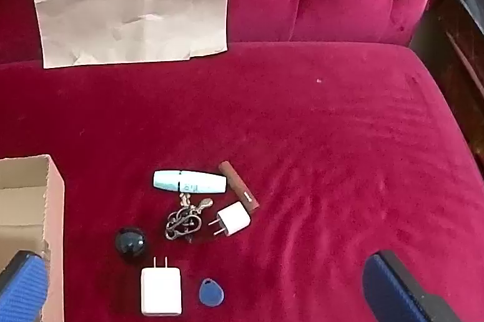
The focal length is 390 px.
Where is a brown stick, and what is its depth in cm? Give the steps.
Location: (240, 187)
Edge pixels: (220, 163), (254, 210)
Apparent size = sqrt((254 - 220)^2 + (210 - 163)^2) = 58 px
Physical size ≈ 7.3 cm
Depth = focal length * physical size / apparent size = 390 * 7.3 / 58 = 49.1 cm
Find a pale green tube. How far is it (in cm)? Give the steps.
Location: (189, 180)
Edge pixels: (152, 181), (226, 183)
Apparent size = sqrt((226 - 152)^2 + (183 - 181)^2) = 74 px
Physical size ≈ 9.1 cm
Depth = focal length * physical size / apparent size = 390 * 9.1 / 74 = 48.0 cm
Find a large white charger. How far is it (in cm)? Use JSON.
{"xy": [160, 290], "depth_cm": 39.2}
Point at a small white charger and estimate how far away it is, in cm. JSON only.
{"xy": [233, 219], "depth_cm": 43.7}
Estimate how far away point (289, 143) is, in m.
0.524
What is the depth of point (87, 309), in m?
0.394
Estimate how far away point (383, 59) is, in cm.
63.4
